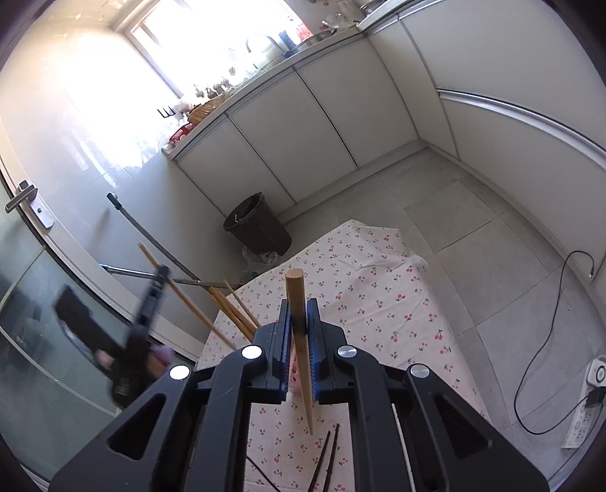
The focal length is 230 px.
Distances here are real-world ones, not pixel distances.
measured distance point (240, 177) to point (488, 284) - 47.1 inches.
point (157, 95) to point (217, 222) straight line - 42.1 inches.
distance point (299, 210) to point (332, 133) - 18.8 inches.
